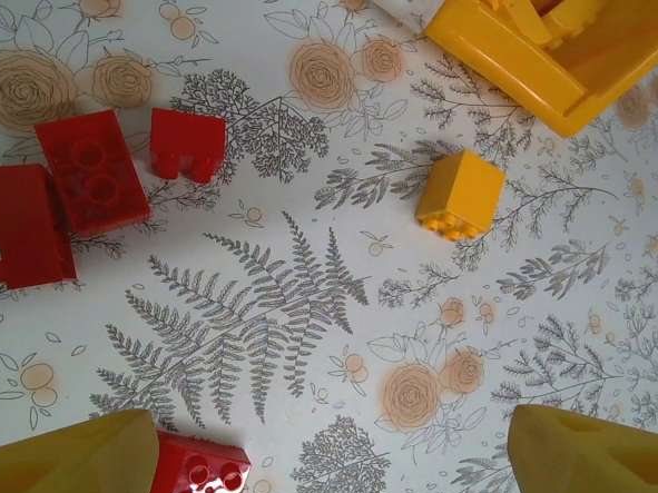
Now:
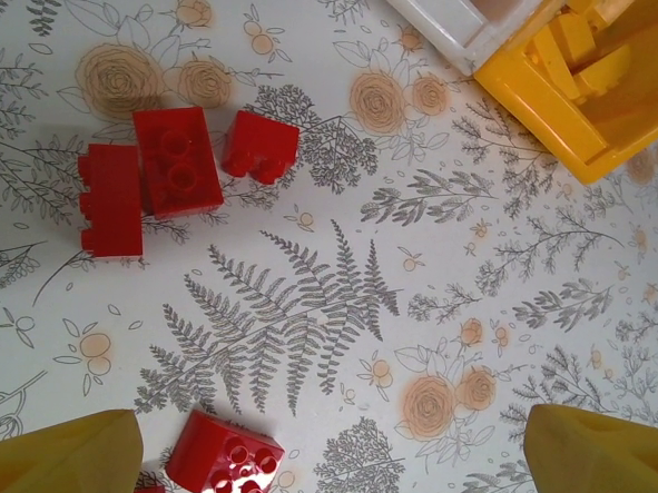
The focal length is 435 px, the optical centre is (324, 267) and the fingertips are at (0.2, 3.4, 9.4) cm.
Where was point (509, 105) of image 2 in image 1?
[468, 60]
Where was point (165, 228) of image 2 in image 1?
[97, 244]
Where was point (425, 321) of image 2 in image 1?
[399, 306]
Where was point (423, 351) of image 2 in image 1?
[399, 338]
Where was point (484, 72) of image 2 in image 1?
[435, 27]
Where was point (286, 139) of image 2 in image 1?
[212, 133]
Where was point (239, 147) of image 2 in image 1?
[161, 148]
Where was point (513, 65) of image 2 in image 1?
[467, 14]
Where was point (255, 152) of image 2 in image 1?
[179, 151]
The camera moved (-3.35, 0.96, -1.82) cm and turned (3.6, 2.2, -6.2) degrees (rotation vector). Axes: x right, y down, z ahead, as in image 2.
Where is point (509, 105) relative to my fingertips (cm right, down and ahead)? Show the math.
Same point in image 1: (468, 60)
Lens distortion: small
With the camera's turn undone = (468, 60) rotated by (-3.6, -2.2, 6.2) degrees = (465, 110)
Parallax in x = 465 − 509 = -44 px
Pixels from centre = 465 − 324 = 141 px
Depth = (focal length × move right − pixels from centre × move ahead) ÷ parallax = (435 × (-3.35) − 141 × (-1.82)) ÷ (-44) = (-1457.25 − (-256.62)) ÷ (-44) = -1200.63 ÷ (-44) = 27.3 cm
Right of the camera ≈ 11.7 cm
Down from the camera ≈ -10.3 cm
Offset = (right, down, depth) − fingertips = (11.7, -10.3, 27.3) − (0.2, 3.4, 9.4) = (11.5, -13.7, 17.9) cm
Would closing now pinch that exact spot? no
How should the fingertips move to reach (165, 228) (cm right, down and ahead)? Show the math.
Same point in image 1: (97, 244)
Lens distortion: small
With the camera's turn undone = (97, 244) rotated by (-3.6, -2.2, 6.2) degrees = (79, 245)
Parallax in x = 79 − 165 = -86 px
Pixels from centre = 79 − 324 = -245 px
Depth = (focal length × move right − pixels from centre × move ahead) ÷ parallax = (435 × (-3.35) − (-245) × (-1.82)) ÷ (-86) = (-1457.25 − 445.9) ÷ (-86) = -1903.15 ÷ (-86) = 22.1 cm
Right of the camera = (x − centre x) × depth ÷ focal length = (165 − 324) × 22.1 ÷ 435 = -8.1 cm
Down from the camera = (y − centre y) × depth ÷ focal length = (228 − 267) × 22.1 ÷ 435 = -2.0 cm
Offset = (right, down, depth) − fingertips = (-8.1, -2.0, 22.1) − (0.2, 3.4, 9.4) = (-8.3, -5.4, 12.7) cm
Would closing now pinch that exact spot? no
